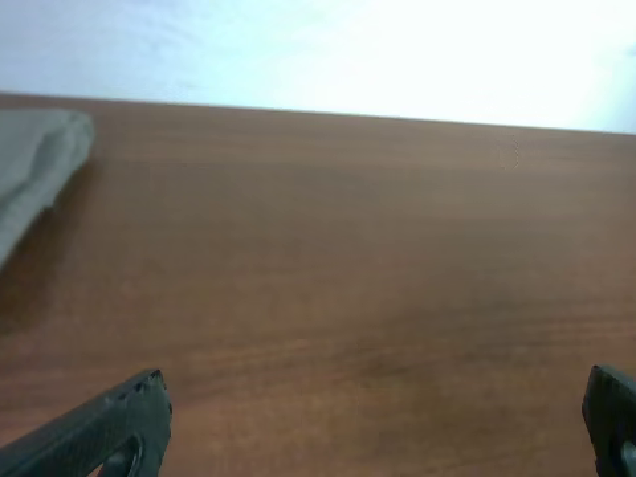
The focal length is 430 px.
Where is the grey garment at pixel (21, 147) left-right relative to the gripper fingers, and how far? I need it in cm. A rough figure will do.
left 28 centimeters
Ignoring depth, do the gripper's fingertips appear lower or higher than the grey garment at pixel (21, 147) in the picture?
lower
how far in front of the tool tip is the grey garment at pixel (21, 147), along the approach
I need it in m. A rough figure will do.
around 0.26 meters
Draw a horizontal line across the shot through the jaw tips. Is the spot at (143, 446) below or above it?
below
